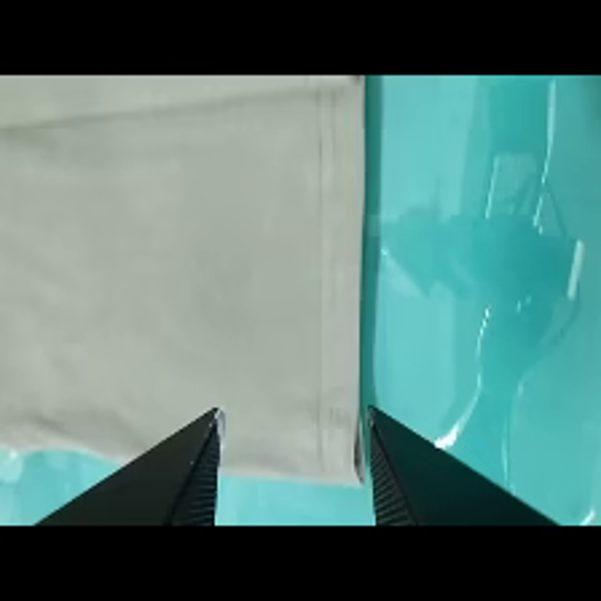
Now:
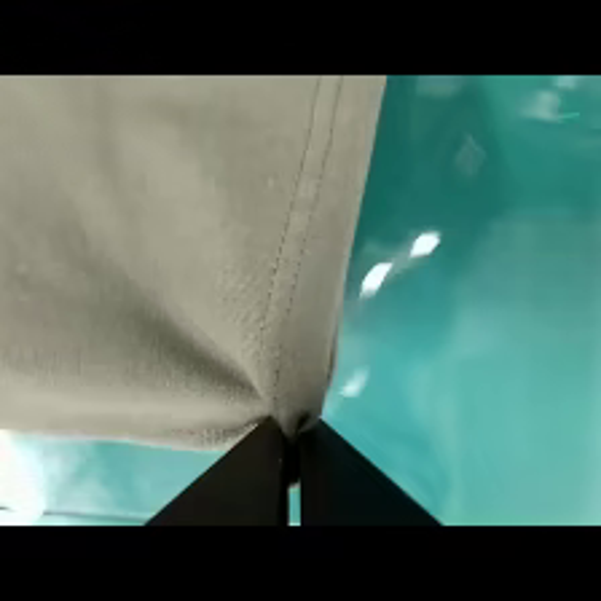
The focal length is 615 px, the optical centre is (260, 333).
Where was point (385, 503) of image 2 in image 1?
on the gripper
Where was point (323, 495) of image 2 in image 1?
on the gripper
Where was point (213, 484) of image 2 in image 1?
on the gripper
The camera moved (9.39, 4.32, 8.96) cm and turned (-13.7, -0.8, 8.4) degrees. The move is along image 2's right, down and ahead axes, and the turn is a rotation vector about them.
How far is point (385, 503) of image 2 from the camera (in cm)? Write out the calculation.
In image 1: it moves with the camera, so can't triangulate
Depth by eye ~ 11.3 cm
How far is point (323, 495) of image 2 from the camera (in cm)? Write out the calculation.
In image 1: it moves with the camera, so can't triangulate
Depth by eye ~ 12.1 cm
